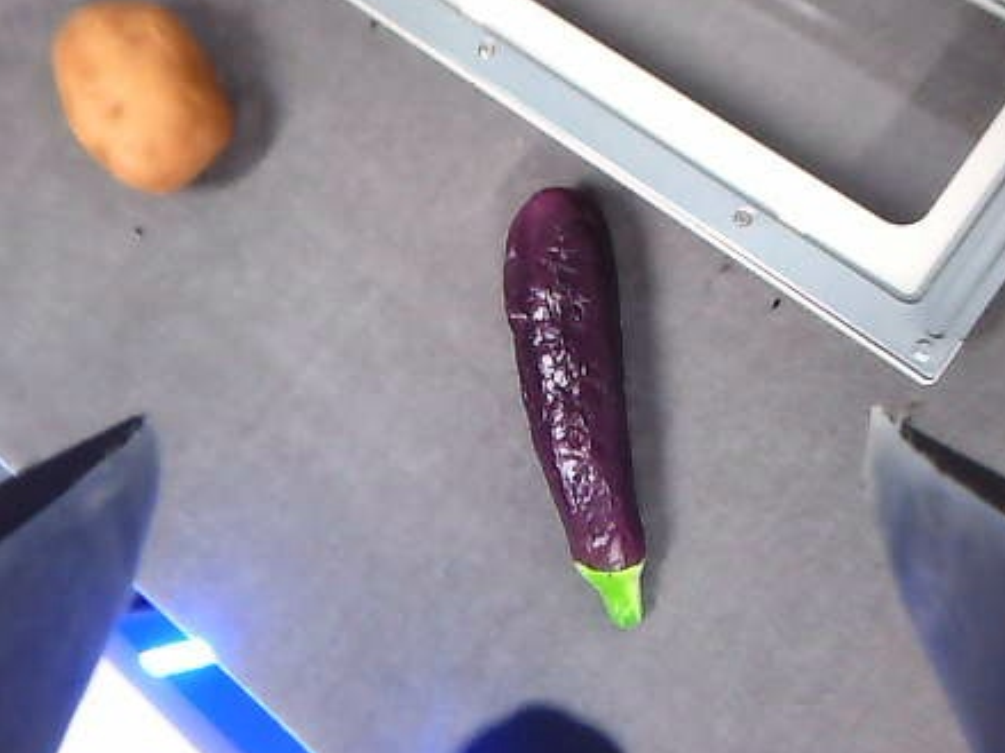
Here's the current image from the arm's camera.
Can you estimate how long the eggplant is? Tell me briefly.
Maybe 6.1 inches.
I need the length of the round orange-brown potato. Tell me briefly.
Roughly 3.4 inches at its longest.
Would you say the eggplant is wider than 2 inches? Reply YES or NO.
NO
How wide does the round orange-brown potato measure? Tell me briefly.
2.4 inches or so.
How far is the round orange-brown potato near (145, 99) to the eggplant near (562, 298)? Tell me briefly.
roughly 7.4 inches
